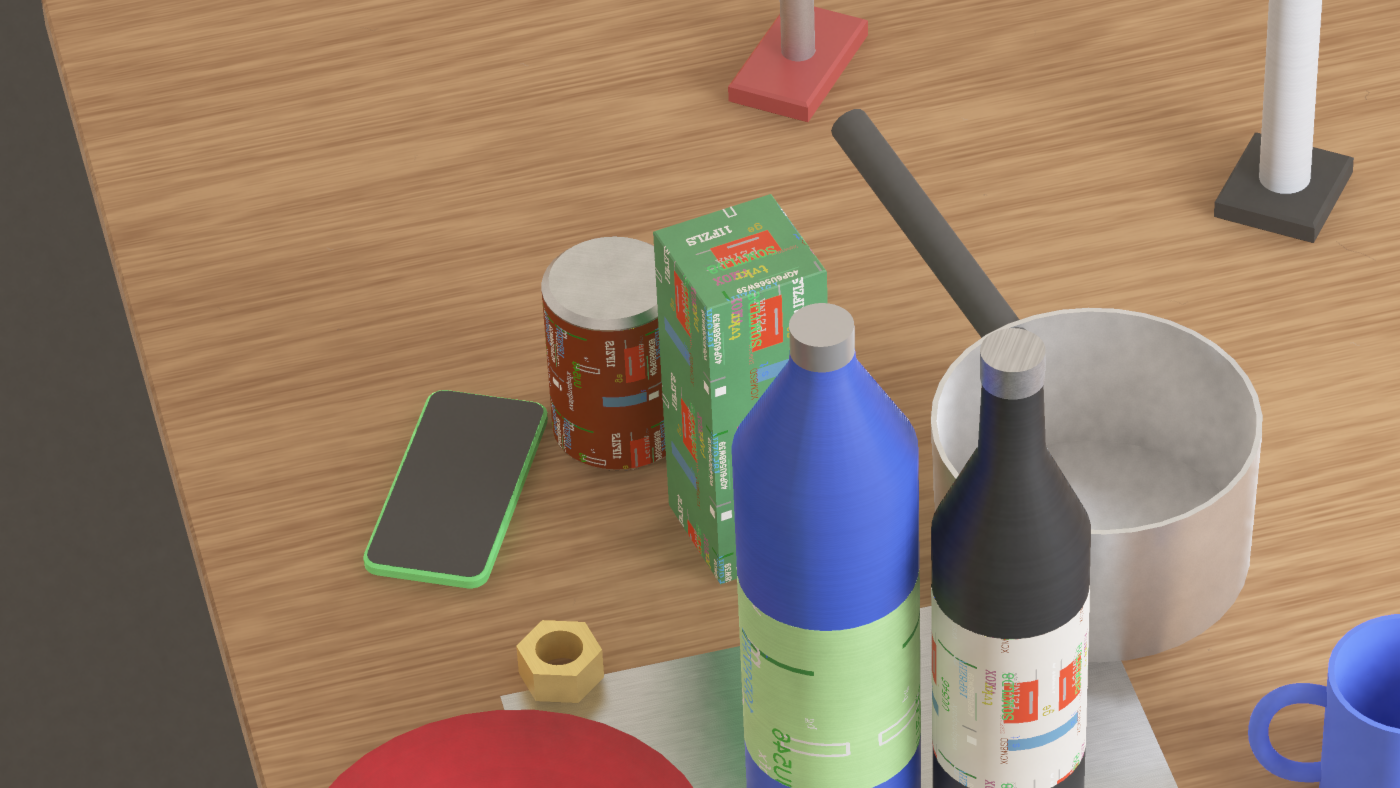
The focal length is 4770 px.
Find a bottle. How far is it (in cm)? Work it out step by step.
Location: (1010, 594)
Endpoints: (931, 558), (1089, 558)
Span in pixels = 1089 - 931 = 158 px
True span ≈ 7.5 cm
Distance from the camera = focal length · true span / span in pixels = 4770 · 7.5 / 158 = 226.4 cm
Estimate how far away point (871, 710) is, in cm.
230.7
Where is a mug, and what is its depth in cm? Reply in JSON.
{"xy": [1348, 713], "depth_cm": 229.6}
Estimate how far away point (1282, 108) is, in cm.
265.7
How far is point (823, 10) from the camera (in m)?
2.84
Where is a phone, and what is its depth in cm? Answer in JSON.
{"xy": [456, 489], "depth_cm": 255.6}
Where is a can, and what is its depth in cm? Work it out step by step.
Location: (605, 353)
Endpoints: (596, 238), (609, 469)
Span in pixels = √((609 - 596)² + (469 - 238)²) = 231 px
True span ≈ 12.5 cm
Distance from the camera = focal length · true span / span in pixels = 4770 · 12.5 / 231 = 258.1 cm
